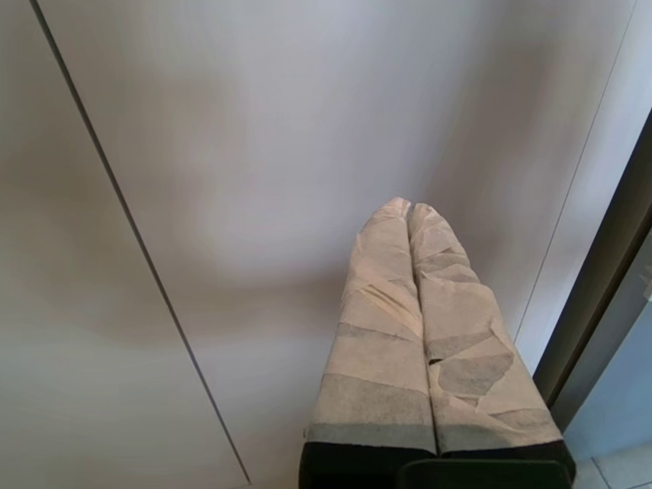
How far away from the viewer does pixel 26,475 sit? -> Around 721 mm
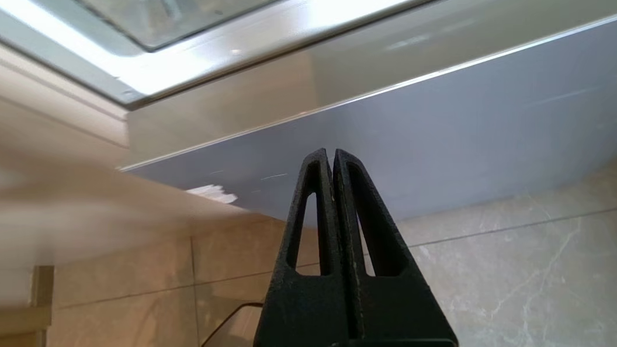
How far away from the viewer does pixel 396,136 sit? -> Around 405 mm
